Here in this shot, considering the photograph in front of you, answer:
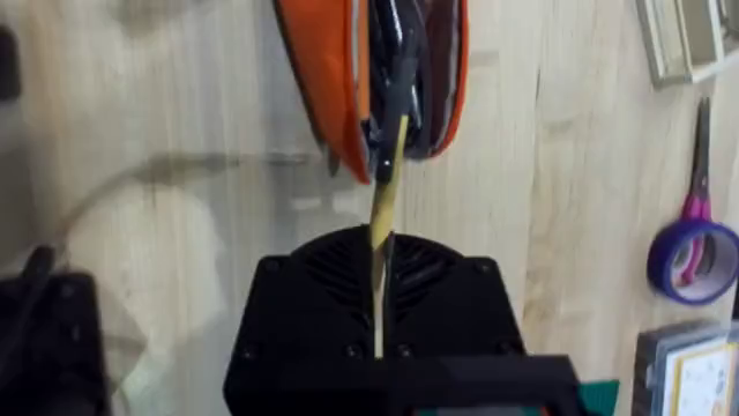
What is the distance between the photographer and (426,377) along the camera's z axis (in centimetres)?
10.3

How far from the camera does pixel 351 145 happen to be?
0.913 ft

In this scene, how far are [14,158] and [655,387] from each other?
25.27 inches

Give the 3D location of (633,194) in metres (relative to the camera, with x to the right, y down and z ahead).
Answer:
(0.280, -0.007, 0.458)

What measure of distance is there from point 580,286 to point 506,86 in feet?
0.764

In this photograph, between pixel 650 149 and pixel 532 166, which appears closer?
pixel 532 166

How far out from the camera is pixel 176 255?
33.1cm

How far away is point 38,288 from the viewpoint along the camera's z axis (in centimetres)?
29.5

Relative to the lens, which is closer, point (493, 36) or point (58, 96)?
point (58, 96)

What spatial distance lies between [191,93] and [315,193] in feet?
0.398

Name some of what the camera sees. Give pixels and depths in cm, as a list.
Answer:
- bag [335, 80]: 27.5 cm
- thin yellow pen [387, 198]: 20.1 cm

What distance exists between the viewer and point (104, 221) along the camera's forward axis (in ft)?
1.024

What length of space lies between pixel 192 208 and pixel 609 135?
404 mm

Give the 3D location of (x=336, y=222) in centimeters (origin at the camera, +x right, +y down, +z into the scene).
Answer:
(-3.3, 1.8, 36.5)

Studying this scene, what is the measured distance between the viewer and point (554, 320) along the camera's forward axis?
0.456m

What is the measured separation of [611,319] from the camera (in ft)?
1.574

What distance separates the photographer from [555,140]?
416 millimetres

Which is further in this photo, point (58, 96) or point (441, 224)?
point (441, 224)
